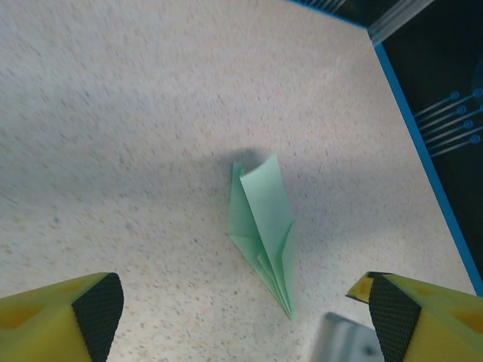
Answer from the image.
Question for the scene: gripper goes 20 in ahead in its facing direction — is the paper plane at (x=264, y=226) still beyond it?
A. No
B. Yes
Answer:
A
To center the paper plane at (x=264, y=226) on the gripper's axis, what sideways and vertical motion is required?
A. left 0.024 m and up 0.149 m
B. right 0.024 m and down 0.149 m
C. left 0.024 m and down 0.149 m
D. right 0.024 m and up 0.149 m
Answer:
B
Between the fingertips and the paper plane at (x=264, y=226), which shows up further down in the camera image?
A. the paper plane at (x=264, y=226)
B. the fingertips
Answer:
B
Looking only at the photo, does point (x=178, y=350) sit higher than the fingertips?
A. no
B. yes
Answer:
A
